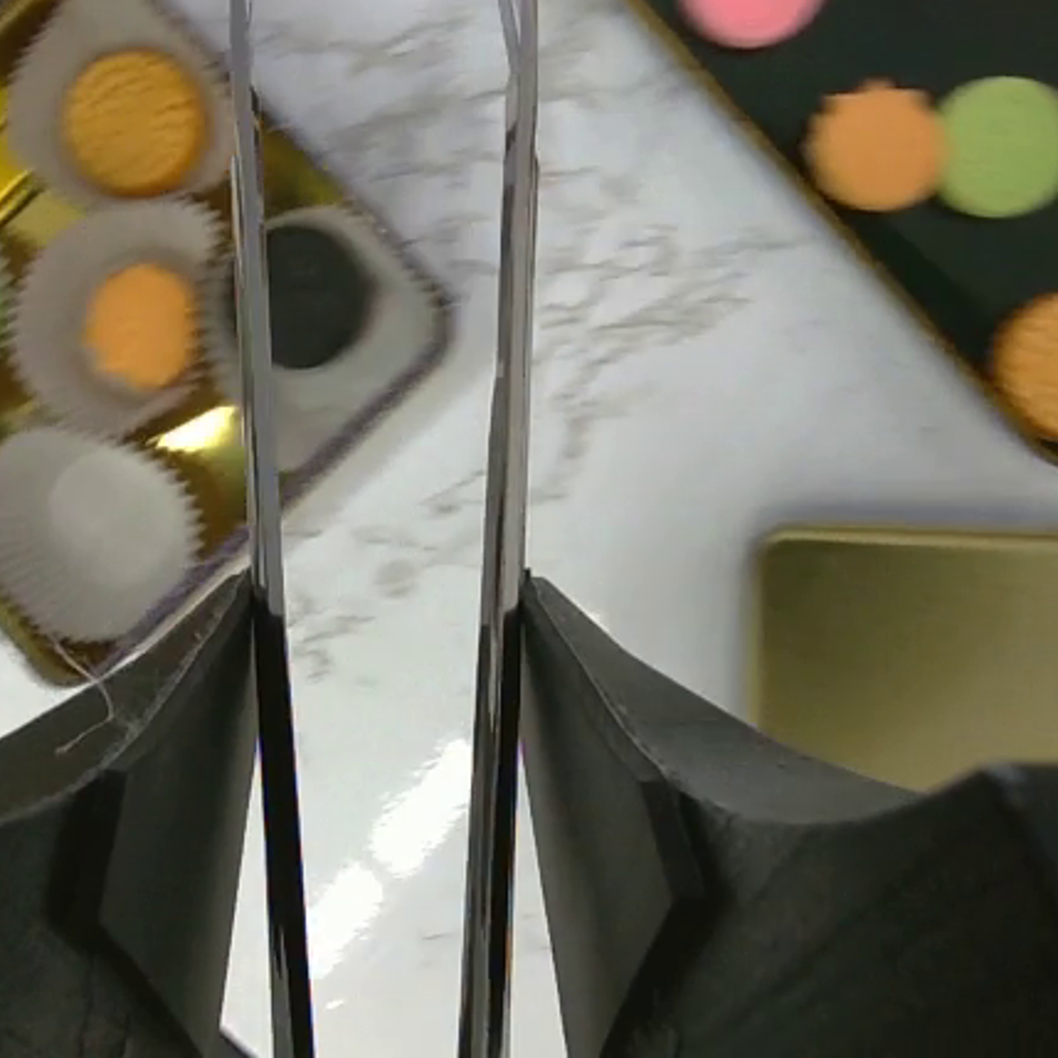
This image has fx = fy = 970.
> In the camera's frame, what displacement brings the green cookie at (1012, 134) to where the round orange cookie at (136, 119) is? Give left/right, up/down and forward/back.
Left by 11.2 inches; up by 0.4 inches; forward by 0.6 inches
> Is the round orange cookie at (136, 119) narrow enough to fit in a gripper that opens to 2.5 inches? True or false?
True
